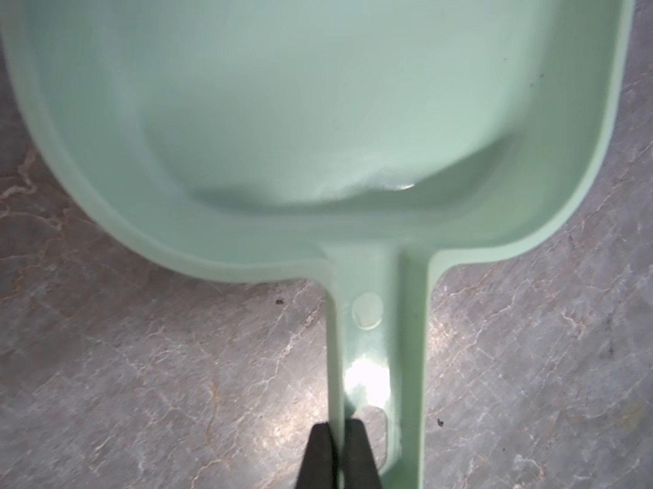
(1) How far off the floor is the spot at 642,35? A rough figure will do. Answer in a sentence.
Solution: It's 0 cm up.
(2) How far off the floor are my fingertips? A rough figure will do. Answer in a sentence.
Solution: The tips are 6 cm up.
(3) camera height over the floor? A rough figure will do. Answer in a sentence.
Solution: It's 14 cm up.
